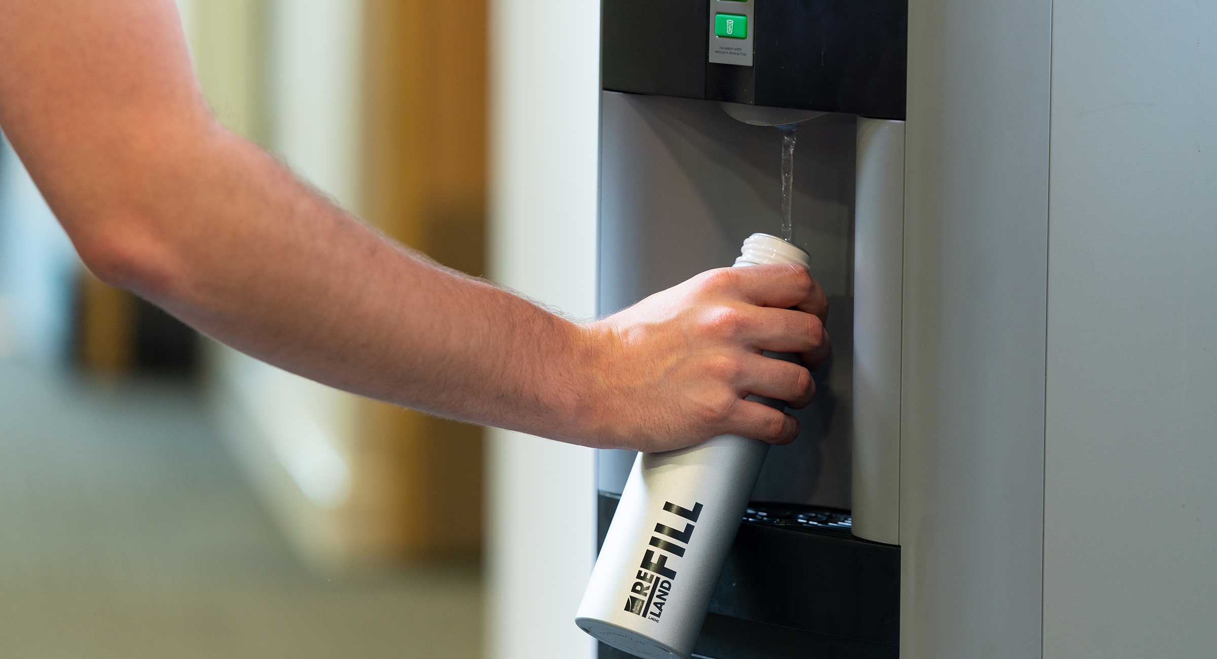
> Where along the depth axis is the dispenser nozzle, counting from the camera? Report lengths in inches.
about 29.9 in
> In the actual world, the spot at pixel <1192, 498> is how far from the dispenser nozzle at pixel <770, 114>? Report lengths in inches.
about 11.2 in
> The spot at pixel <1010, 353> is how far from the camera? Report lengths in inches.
about 27.2 in
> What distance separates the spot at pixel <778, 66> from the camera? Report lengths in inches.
about 29.1 in
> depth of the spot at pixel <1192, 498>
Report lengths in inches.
about 26.3 in
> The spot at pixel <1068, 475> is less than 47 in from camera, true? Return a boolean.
true
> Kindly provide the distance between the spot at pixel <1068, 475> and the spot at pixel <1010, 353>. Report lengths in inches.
about 2.5 in
